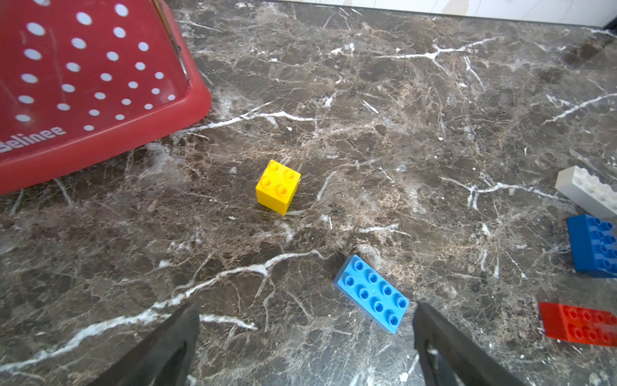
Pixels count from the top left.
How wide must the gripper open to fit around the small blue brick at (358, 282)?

3.4 cm

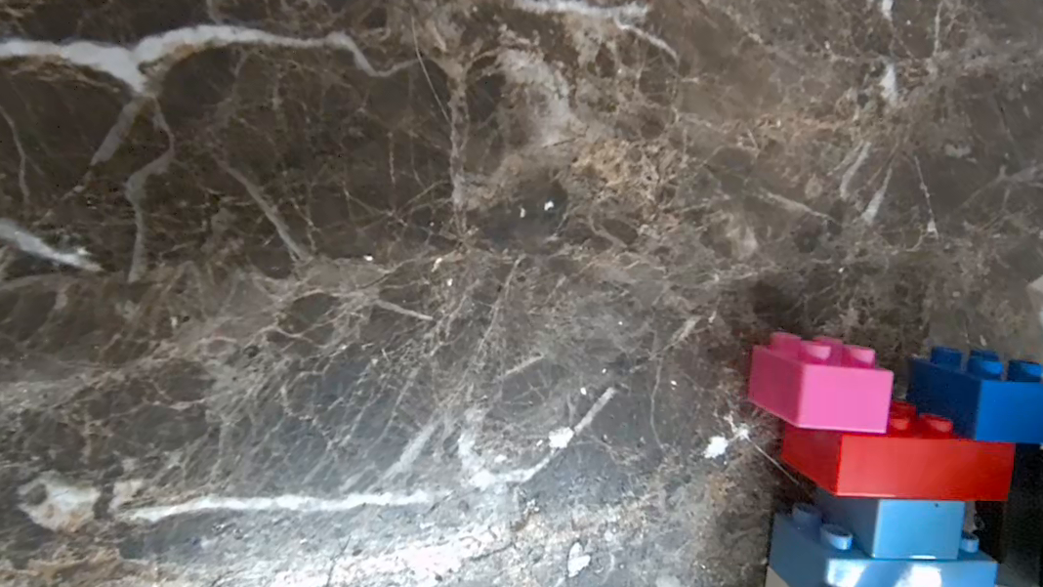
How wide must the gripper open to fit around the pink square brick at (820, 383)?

2.8 cm

